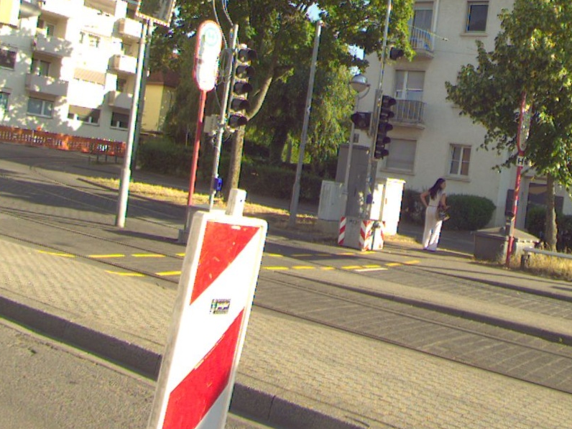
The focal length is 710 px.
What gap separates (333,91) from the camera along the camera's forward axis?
43324 millimetres

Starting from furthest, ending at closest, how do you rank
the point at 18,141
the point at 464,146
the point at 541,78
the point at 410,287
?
1. the point at 18,141
2. the point at 464,146
3. the point at 541,78
4. the point at 410,287

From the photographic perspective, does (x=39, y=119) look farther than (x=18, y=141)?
Yes

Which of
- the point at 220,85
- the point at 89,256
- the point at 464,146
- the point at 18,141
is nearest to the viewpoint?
the point at 89,256

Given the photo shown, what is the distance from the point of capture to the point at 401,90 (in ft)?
99.2

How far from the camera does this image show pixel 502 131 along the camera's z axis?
1433cm

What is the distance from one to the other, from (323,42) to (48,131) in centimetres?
3945

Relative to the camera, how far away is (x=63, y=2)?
173 feet

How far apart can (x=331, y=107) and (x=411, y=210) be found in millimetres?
18275

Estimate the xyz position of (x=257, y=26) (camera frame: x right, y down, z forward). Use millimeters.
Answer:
(-735, -4941, 19454)

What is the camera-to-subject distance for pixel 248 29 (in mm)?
19103

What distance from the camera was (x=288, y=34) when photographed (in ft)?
62.2

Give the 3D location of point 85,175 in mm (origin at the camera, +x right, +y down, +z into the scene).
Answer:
(-7539, -1479, 28597)

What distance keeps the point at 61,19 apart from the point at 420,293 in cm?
5059

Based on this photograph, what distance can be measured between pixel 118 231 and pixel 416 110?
59.9 feet

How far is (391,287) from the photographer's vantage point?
10.1 meters

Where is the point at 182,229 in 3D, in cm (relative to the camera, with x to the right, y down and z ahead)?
(-205, 28, 1514)

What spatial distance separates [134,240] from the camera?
12144mm

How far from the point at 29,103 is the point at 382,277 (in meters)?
46.5

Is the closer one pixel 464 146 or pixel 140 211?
pixel 140 211

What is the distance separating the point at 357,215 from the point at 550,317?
7.30 metres

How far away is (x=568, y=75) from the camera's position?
510 inches

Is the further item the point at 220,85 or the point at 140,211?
the point at 140,211
